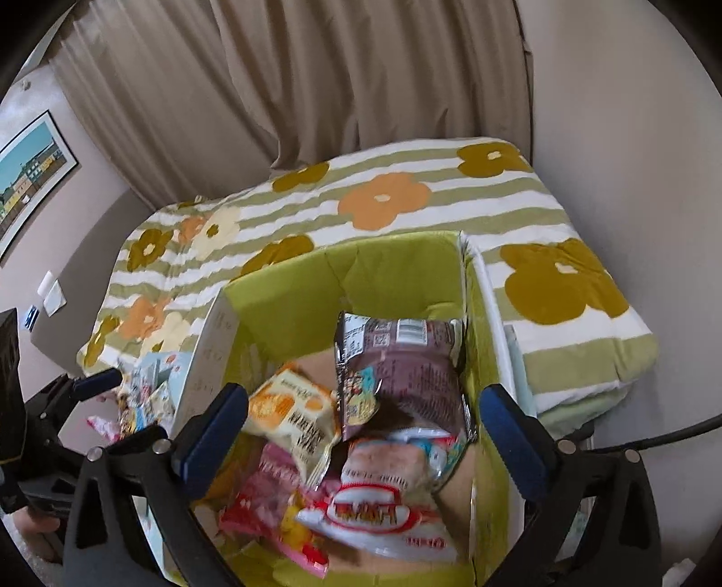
- How far back from the lens is the lime-green open cardboard box near (x=397, y=270)?
(A) 44 cm
(B) 11 cm
(C) 86 cm
(D) 22 cm
- (D)
- Roughly how far is the lime-green open cardboard box near (x=397, y=270) from the white-and-red shrimp-flake bag near (x=384, y=497) in the actual scene?
(A) 27 cm
(B) 68 cm
(C) 17 cm
(D) 43 cm
- (C)
- the depth at the white-and-red shrimp-flake bag near (x=384, y=497)?
(A) 35 cm
(B) 22 cm
(C) 8 cm
(D) 13 cm
- (D)
- How far does the camera sit from the pink wrapper near (x=266, y=492)?
(A) 70 cm
(B) 141 cm
(C) 17 cm
(D) 35 cm
- (C)
- Find the distance between the point at (x=383, y=384) and the camera.
(A) 57 cm
(B) 101 cm
(C) 18 cm
(D) 32 cm
- (C)
- Which is closest to the camera between the barcode near (x=411, y=332) and the point at (x=502, y=185)?
(A) the point at (x=502, y=185)
(B) the barcode near (x=411, y=332)
- (B)
- Depth of the point at (x=213, y=463) from the viewer?
(A) 13 cm
(B) 7 cm
- (B)
